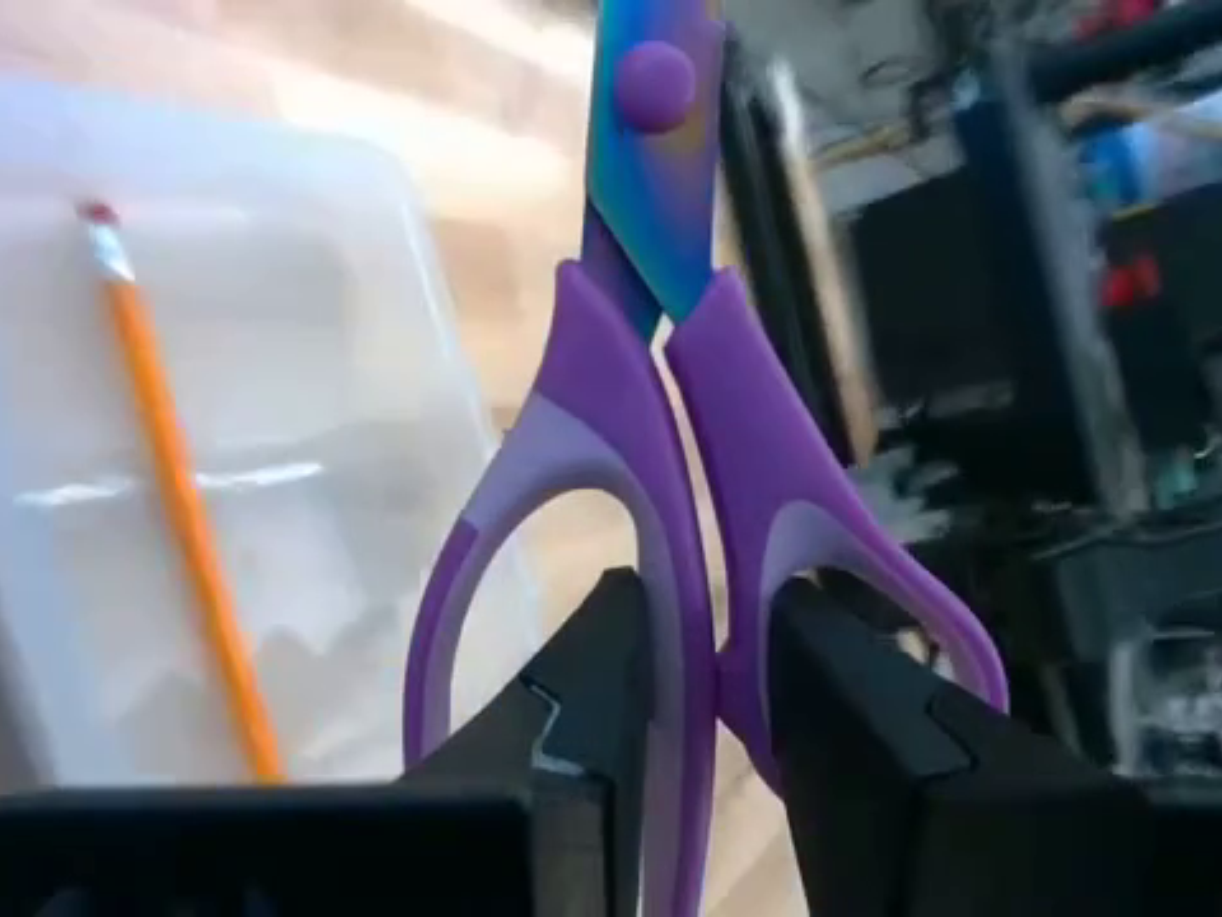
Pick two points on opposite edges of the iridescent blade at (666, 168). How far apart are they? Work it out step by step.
Actual size ≈ 1.5 cm
Opposite edges: (589, 165), (714, 171)
Size in pixels = √((714 - 589)² + (171 - 165)²) = 125 px
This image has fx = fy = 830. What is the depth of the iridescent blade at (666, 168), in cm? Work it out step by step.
Distance = focal length × actual size / size in pixels = 830 × 1.5 / 125 = 10.0 cm
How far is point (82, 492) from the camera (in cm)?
18.7
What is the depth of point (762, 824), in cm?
40.2
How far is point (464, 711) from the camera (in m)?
0.263
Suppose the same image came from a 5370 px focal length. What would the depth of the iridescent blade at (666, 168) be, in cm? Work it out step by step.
Distance = focal length × actual size / size in pixels = 5370 × 1.5 / 125 = 64.4 cm
